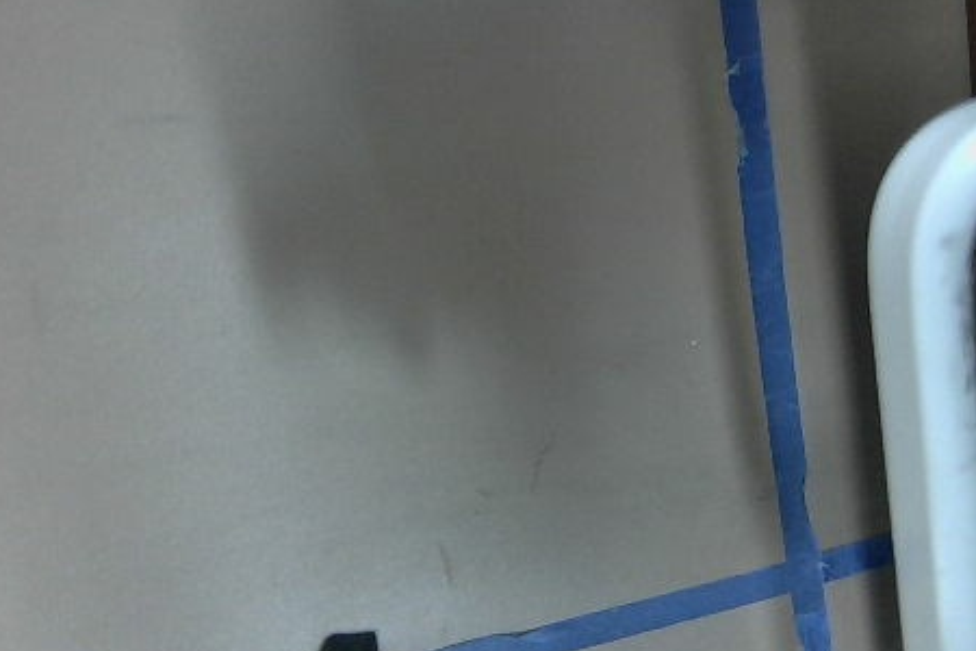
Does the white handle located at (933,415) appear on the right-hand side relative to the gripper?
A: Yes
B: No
A: Yes
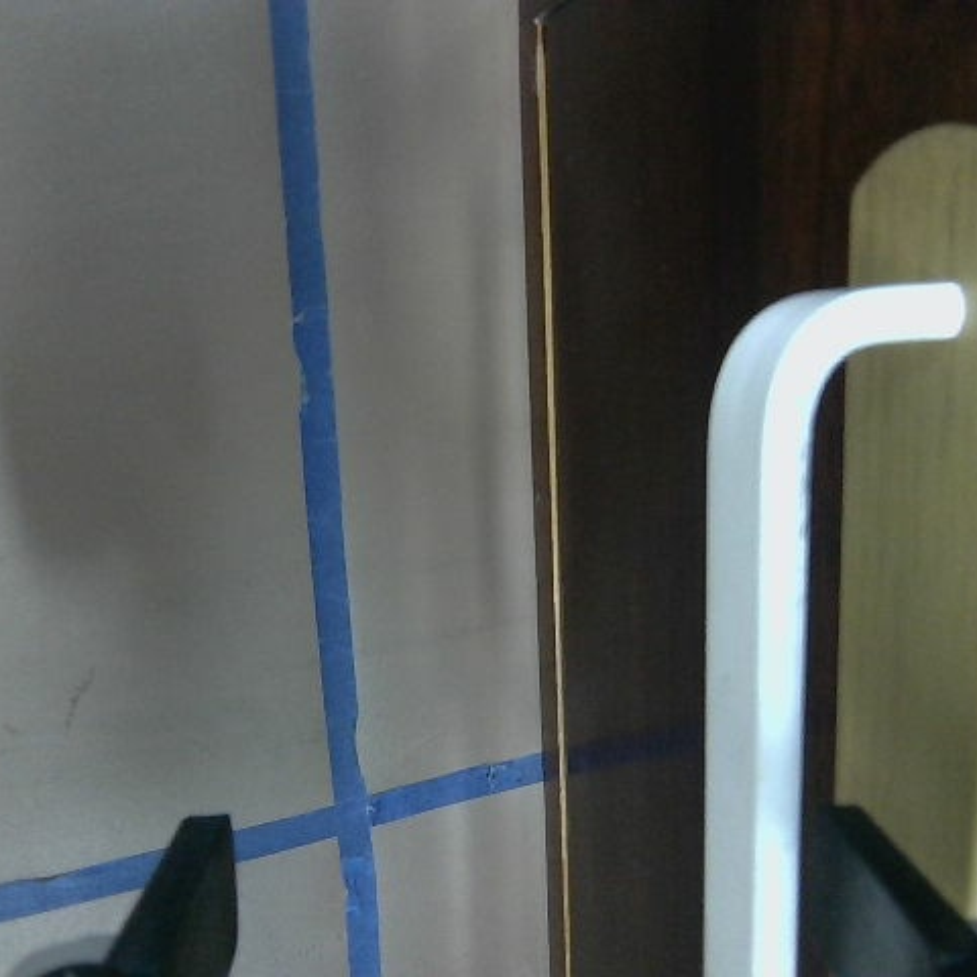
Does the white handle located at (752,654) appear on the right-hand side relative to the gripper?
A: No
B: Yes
B: Yes
